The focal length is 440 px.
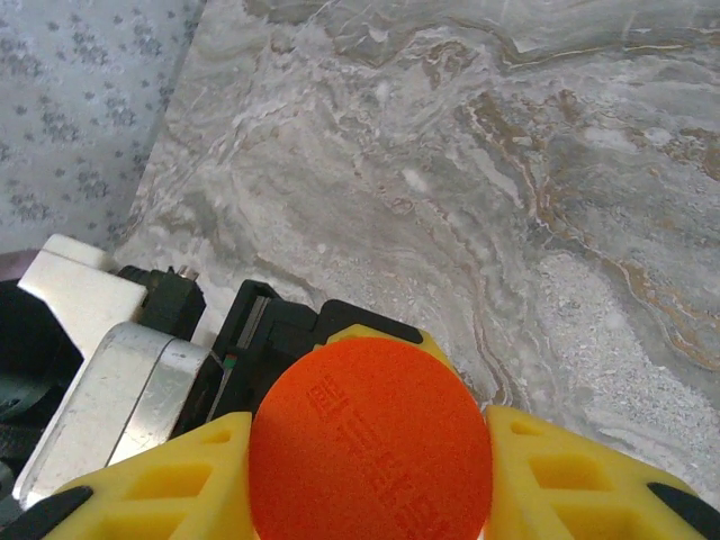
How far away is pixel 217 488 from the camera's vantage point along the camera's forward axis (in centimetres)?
6.2

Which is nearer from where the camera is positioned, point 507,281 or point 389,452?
point 389,452

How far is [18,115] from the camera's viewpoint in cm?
55.7

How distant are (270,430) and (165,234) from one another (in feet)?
1.830

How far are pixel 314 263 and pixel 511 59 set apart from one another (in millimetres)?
260

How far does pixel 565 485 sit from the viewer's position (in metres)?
0.066

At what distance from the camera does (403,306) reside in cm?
38.4

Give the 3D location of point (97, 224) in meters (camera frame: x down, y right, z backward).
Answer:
(-0.070, -0.403, -0.666)

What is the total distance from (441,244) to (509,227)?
57mm

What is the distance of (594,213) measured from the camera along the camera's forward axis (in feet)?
1.055

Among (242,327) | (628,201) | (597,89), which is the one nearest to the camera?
(242,327)

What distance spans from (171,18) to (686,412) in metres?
0.805

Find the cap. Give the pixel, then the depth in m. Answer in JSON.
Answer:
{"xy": [369, 444], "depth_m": 0.077}

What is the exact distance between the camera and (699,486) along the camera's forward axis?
0.854 feet

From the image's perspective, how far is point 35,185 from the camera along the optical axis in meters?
0.590

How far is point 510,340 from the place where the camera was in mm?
333

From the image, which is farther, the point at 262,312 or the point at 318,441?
the point at 262,312

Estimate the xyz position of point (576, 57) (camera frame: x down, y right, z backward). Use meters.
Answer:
(-0.172, 0.174, -0.352)
